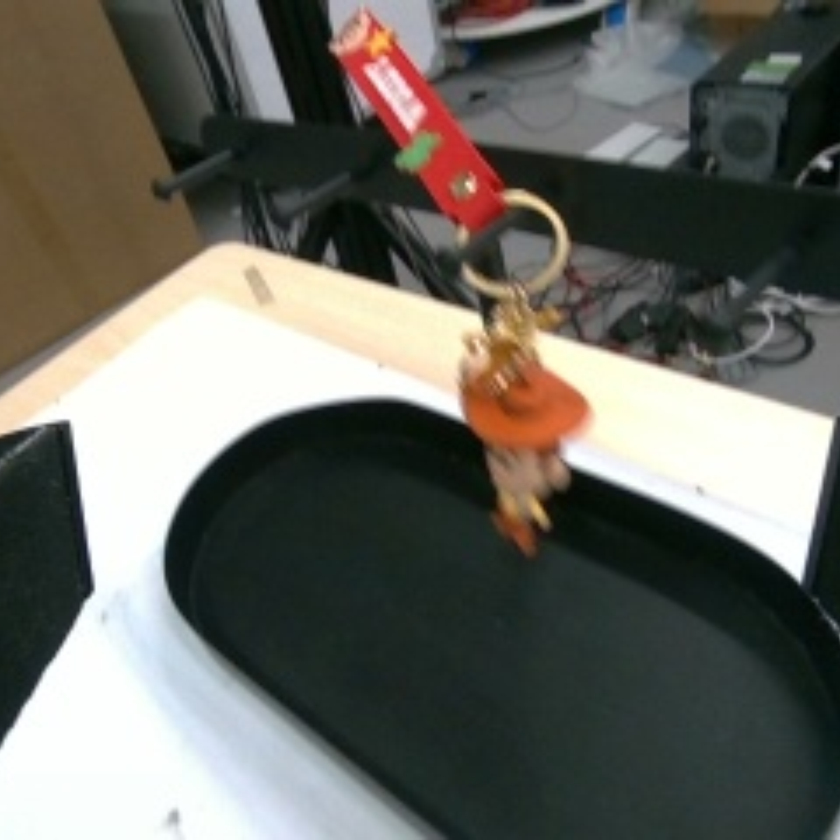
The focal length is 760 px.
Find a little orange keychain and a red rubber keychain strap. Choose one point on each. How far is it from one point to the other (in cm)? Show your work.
Little orange keychain: at (526, 411), depth ≈ 23.2 cm
Red rubber keychain strap: at (439, 155), depth ≈ 21.5 cm
Offset across the image ≈ 7.7 cm
Depth offset = 23.2 - 21.5 = 1.7 cm
Distance = √(offset across the image² + depth offset²) = √(7.7² + 1.7²) = 7.9 cm
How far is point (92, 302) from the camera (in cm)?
194.2
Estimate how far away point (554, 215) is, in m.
0.197
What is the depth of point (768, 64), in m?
1.292
